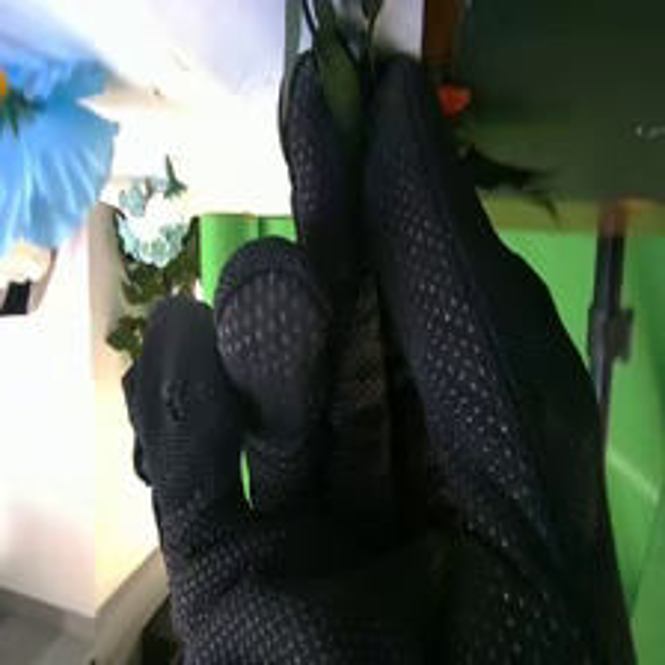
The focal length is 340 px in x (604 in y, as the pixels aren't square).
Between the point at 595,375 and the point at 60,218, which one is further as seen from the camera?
the point at 595,375

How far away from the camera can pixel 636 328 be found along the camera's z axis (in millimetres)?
953

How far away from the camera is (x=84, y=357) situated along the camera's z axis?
9.231ft

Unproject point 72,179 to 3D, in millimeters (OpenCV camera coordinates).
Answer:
(-73, -23, 92)

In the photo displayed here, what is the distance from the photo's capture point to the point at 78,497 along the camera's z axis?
2.896 m

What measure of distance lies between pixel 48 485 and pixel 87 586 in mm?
600

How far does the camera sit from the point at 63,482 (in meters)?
2.896

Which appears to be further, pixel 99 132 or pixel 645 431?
pixel 645 431

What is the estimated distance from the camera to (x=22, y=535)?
295.5 centimetres

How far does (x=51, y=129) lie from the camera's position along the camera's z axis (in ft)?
0.294

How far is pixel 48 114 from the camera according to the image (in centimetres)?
9.0

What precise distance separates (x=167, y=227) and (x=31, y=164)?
145 mm

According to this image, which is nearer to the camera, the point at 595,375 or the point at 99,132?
the point at 99,132

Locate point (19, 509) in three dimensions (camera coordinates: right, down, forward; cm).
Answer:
(-279.7, 89.0, 294.5)

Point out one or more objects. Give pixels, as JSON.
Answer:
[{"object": "leafy stem", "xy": [336, 78]}]

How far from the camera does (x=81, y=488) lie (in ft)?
9.479

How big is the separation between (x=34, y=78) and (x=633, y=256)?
1258 mm

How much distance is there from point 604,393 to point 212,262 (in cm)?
124.8
